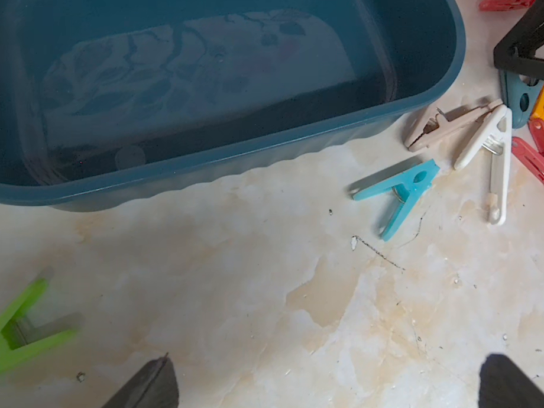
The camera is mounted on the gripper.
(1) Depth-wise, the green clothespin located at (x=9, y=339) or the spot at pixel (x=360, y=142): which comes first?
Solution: The green clothespin located at (x=9, y=339) is closer to the camera.
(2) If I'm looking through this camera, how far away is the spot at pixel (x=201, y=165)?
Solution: The camera is 15.9 centimeters from the spot at pixel (x=201, y=165).
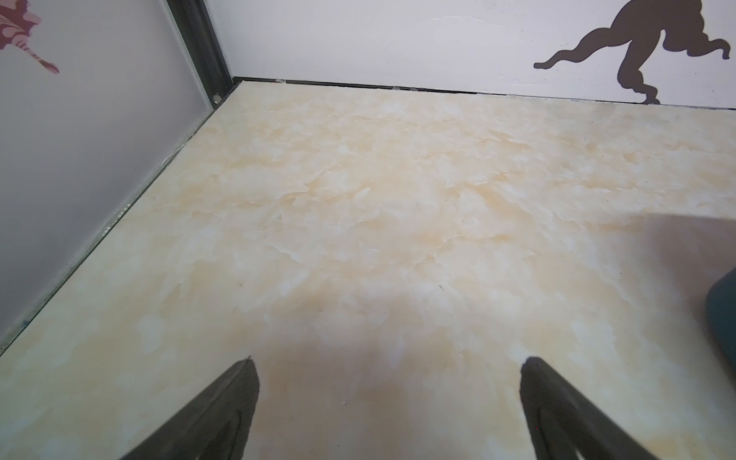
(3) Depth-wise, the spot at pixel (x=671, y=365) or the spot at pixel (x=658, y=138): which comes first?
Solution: The spot at pixel (x=671, y=365) is closer to the camera.
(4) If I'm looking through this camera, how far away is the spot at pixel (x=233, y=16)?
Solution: The camera is 37.7 centimeters from the spot at pixel (x=233, y=16).
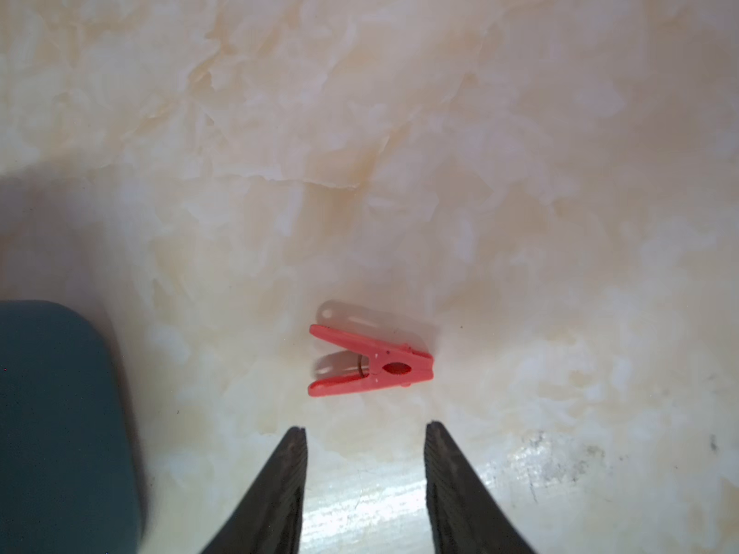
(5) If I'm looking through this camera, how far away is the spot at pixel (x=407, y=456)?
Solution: The camera is 14.7 centimeters from the spot at pixel (x=407, y=456).
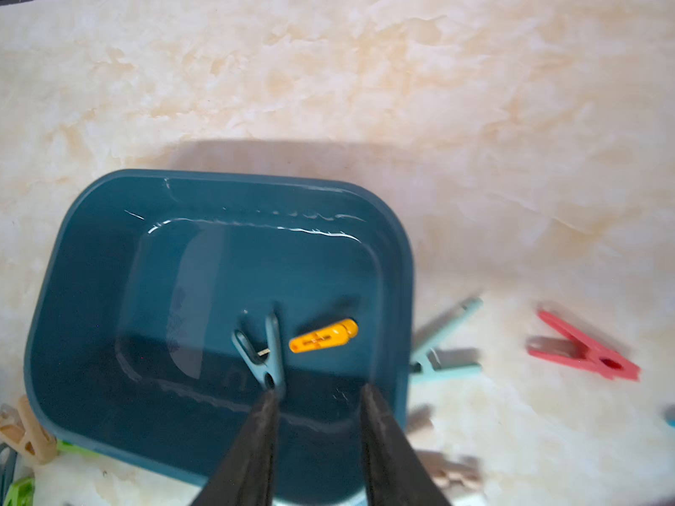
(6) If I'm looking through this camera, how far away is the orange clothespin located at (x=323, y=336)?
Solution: The camera is 19.9 centimeters from the orange clothespin located at (x=323, y=336).
